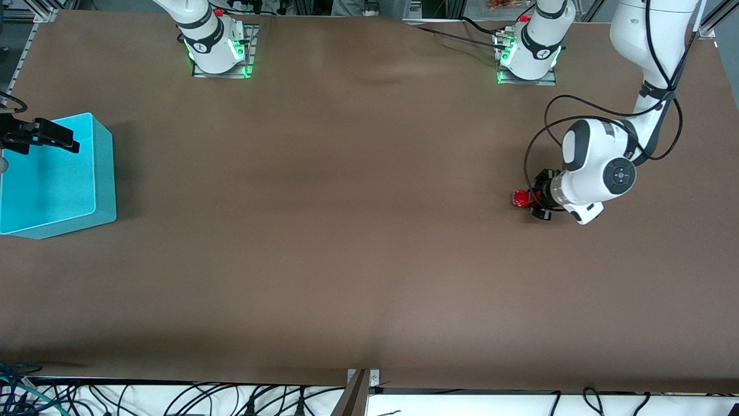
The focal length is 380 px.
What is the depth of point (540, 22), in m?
1.067
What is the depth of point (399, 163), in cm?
114.9
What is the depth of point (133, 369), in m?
0.964
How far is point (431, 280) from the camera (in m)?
1.039
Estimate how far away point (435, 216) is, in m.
1.098
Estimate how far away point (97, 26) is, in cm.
132.0
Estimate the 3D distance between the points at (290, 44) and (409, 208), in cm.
71.1
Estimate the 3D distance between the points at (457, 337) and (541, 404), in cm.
25.6
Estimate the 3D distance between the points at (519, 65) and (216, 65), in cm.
98.3
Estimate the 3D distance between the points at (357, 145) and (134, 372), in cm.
86.3
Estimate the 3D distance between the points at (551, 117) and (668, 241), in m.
0.492
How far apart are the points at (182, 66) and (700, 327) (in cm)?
172.0
